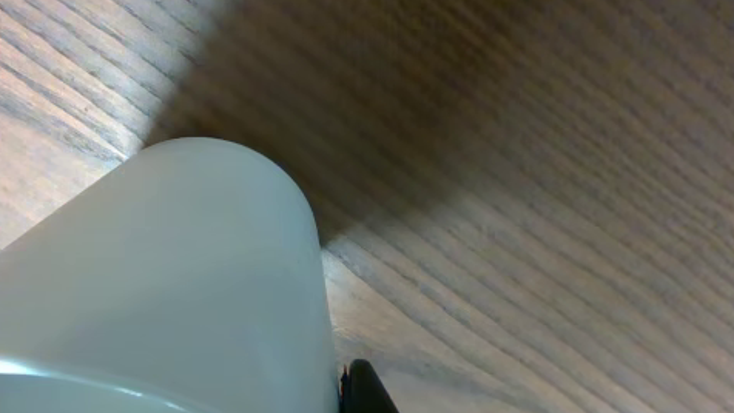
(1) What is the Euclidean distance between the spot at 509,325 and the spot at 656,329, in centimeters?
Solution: That's roughly 4.0 centimeters.
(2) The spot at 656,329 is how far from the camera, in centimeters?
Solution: Roughly 14.8 centimeters from the viewpoint.
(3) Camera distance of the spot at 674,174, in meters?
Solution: The camera is 0.123 meters from the spot at 674,174.
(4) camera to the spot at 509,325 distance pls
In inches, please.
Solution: Depth: 6.0 inches.
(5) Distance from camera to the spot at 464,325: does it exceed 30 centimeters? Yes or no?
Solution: no
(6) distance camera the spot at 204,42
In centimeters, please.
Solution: Roughly 11.4 centimeters.
